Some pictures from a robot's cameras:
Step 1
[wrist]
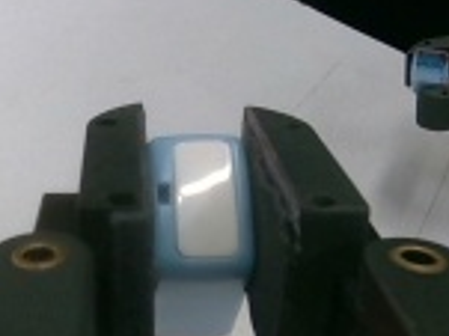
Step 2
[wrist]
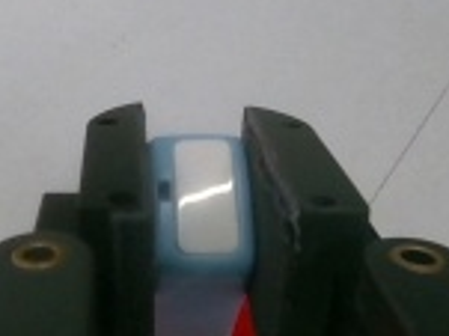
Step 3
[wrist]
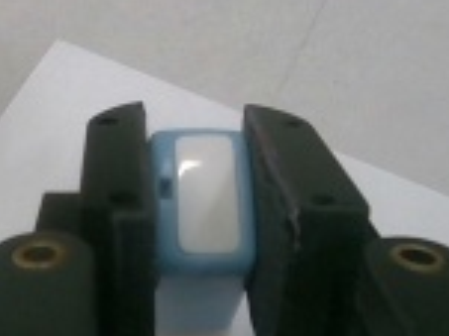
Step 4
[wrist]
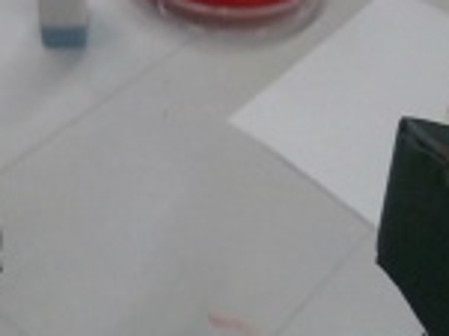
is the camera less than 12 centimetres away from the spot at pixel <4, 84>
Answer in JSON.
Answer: {"result": false}
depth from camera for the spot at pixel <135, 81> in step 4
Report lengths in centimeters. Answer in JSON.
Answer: {"result_cm": 21.7}
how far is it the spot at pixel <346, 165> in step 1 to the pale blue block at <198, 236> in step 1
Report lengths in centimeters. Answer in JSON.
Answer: {"result_cm": 28.2}
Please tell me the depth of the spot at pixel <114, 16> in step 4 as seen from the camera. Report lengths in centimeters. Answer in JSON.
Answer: {"result_cm": 23.8}
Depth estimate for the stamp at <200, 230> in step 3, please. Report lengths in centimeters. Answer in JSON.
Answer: {"result_cm": 10.0}
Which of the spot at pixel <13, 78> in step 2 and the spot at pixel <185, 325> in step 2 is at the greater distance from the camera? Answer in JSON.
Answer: {"result": "spot at pixel <13, 78> in step 2"}
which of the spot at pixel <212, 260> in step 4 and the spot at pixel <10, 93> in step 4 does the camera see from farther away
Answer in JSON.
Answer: {"result": "spot at pixel <10, 93> in step 4"}
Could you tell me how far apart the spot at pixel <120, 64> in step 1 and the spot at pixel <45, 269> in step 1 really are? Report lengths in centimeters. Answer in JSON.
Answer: {"result_cm": 31.9}
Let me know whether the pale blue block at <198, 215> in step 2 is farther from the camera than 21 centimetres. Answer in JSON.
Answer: {"result": false}
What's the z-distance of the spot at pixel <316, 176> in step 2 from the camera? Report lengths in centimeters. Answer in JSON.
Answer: {"result_cm": 9.4}
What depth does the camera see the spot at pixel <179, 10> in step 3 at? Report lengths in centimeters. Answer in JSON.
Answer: {"result_cm": 17.6}
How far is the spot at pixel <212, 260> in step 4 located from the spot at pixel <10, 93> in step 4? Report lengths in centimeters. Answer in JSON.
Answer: {"result_cm": 8.8}
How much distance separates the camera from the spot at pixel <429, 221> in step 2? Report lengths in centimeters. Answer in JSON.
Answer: {"result_cm": 17.2}
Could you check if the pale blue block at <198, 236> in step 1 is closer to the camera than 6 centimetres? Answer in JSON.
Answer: {"result": false}
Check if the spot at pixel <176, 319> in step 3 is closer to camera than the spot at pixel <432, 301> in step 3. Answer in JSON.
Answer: {"result": false}
